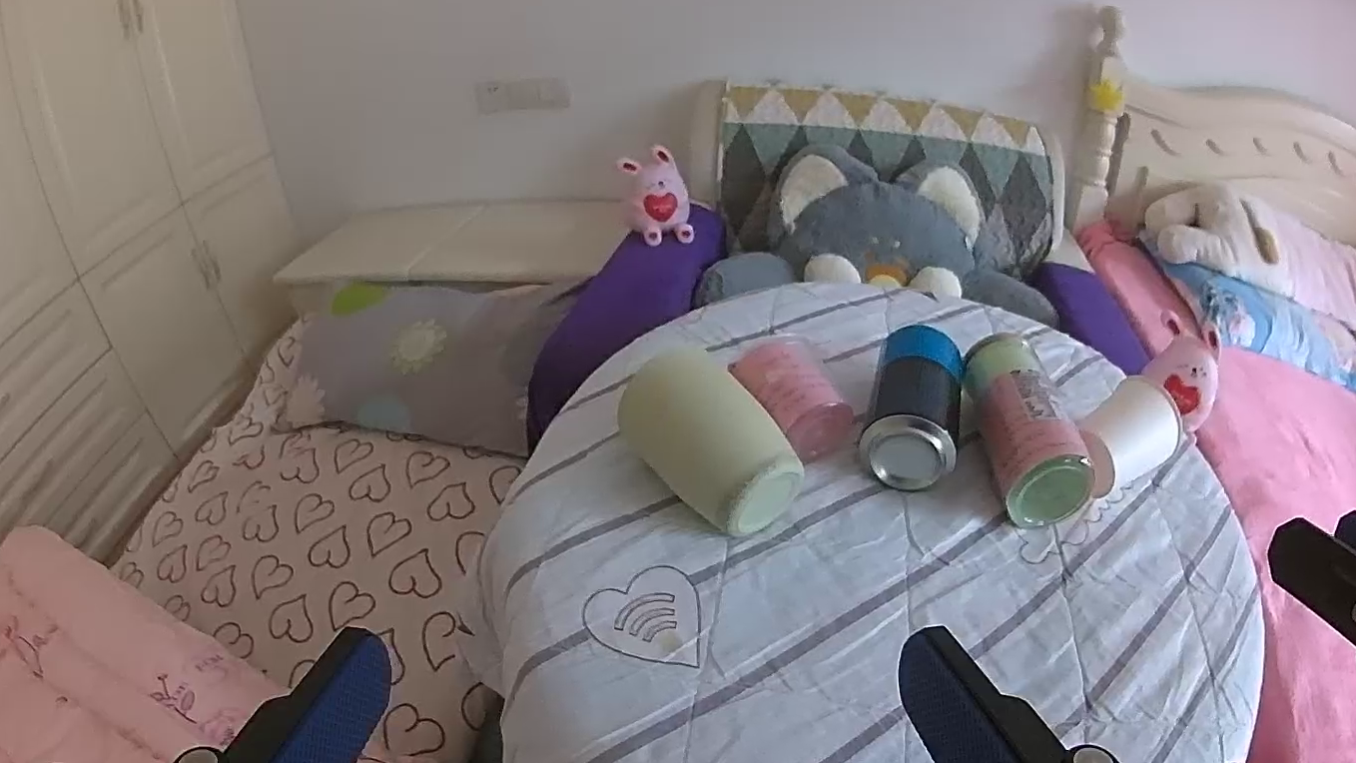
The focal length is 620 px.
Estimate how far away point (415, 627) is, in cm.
82.5
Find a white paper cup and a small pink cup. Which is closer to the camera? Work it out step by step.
White paper cup: at (1133, 431), depth ≈ 32.9 cm
Small pink cup: at (784, 373), depth ≈ 39.2 cm
Compare the depths: 32.9 < 39.2
Answer: white paper cup
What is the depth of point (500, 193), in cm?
150.0
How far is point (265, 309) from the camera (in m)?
1.702
